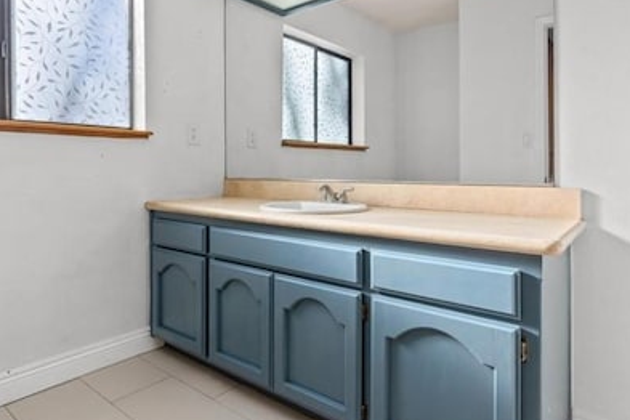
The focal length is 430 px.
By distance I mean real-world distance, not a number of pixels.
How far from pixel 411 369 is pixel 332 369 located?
0.92 ft

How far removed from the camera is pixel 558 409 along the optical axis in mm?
1377

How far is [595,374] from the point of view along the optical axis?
4.95 ft

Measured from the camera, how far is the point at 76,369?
6.31 feet

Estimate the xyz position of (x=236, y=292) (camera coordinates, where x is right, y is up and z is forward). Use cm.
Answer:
(-32, -33, 175)

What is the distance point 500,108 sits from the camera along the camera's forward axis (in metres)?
1.62

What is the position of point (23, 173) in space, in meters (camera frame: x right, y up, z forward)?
(-1.21, 0.15, 1.68)

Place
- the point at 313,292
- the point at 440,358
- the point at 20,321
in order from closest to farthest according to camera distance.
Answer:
1. the point at 440,358
2. the point at 313,292
3. the point at 20,321

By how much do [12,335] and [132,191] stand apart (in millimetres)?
768

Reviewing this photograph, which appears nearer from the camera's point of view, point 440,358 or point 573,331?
point 440,358

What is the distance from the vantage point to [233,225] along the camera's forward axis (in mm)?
1737

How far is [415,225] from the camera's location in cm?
131

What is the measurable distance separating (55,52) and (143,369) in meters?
1.51

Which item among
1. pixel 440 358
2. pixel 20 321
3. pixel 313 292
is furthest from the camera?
pixel 20 321

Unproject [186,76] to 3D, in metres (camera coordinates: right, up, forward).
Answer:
(-0.71, 0.74, 2.24)

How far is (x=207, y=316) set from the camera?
1.87 metres

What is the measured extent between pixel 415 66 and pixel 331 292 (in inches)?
39.9

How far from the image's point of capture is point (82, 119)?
76.1 inches

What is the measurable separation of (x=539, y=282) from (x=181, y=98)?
1874 mm

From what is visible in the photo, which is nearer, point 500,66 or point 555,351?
point 555,351

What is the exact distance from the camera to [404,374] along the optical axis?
1.32m

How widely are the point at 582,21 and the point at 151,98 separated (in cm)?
186

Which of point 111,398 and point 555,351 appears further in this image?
point 111,398
